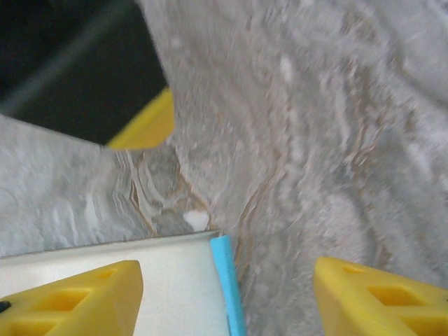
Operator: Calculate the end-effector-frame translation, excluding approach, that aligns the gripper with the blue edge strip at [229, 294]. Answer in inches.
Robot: 0 to the right and 3 down
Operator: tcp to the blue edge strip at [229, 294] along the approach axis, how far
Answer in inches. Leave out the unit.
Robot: 2
